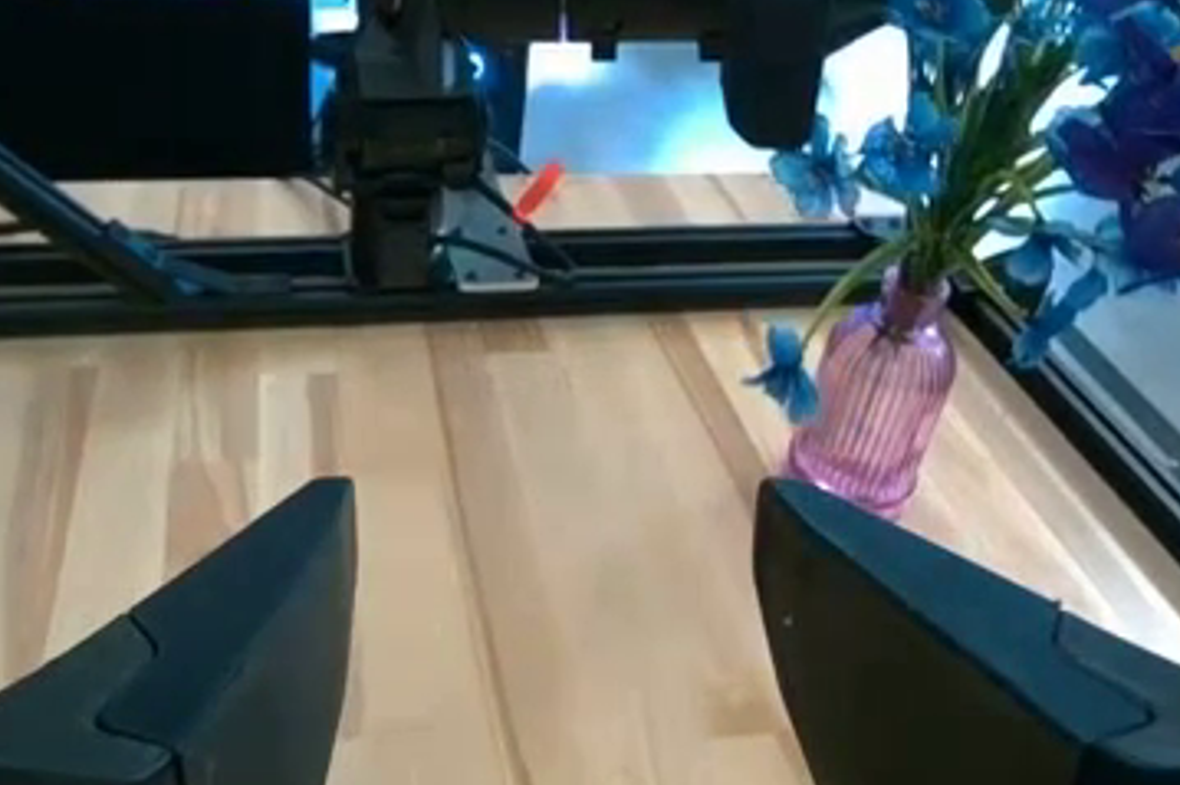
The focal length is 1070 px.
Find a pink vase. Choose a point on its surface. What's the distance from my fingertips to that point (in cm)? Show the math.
Where the fingertips would meet: pixel (583, 531), depth ≈ 10.9 cm
Pink vase: pixel (885, 376), depth ≈ 49.3 cm
Forward = object depth - fingertip depth = 49.3 - 10.9 = 38.4 cm
Right of the fingertips ≈ 17.7 cm
Down from the fingertips ≈ -0.6 cm
Distance = √(forward² + right² + down²) = √(38.4² + 17.7² + (-0.6)²) = 42.3 cm
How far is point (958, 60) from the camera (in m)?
0.377
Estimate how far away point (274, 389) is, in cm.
59.2
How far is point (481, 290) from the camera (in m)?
0.655
